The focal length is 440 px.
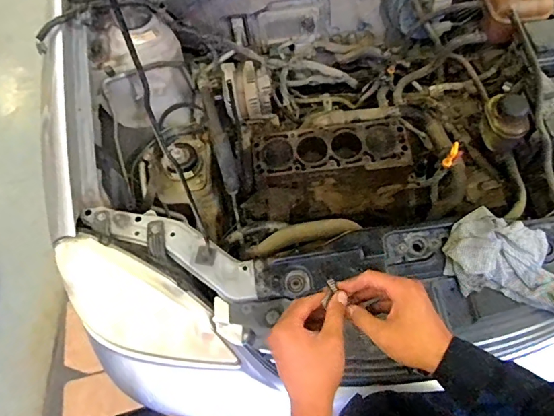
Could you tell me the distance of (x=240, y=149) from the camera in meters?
1.161

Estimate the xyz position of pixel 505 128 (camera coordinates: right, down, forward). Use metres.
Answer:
(0.523, -0.180, 0.960)

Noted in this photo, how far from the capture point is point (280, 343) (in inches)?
19.55

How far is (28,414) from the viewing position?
1633mm

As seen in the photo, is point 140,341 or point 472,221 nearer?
point 472,221

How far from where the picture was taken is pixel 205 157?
1.186m

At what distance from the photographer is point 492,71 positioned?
46.84 inches

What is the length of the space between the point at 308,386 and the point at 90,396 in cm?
139.2

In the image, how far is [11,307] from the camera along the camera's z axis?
1.761 metres

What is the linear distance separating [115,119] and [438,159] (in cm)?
84.4

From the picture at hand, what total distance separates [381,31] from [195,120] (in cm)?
65.7

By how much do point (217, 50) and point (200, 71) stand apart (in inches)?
3.28

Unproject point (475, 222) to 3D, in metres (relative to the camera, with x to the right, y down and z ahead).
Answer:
(0.380, 0.028, 0.812)

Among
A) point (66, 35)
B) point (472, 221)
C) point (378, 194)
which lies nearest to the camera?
point (472, 221)

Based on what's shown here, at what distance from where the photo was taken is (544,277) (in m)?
0.815

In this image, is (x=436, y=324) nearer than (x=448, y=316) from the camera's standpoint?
Yes

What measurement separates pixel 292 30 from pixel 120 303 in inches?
35.65

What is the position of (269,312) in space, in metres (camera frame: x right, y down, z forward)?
(-0.012, 0.197, 0.834)

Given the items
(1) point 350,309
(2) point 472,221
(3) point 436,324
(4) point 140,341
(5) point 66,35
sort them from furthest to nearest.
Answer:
1. (5) point 66,35
2. (4) point 140,341
3. (2) point 472,221
4. (1) point 350,309
5. (3) point 436,324

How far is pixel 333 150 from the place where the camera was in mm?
1164

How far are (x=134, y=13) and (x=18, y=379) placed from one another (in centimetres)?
138.3

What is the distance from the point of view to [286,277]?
0.859 m

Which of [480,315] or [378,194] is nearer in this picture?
[480,315]
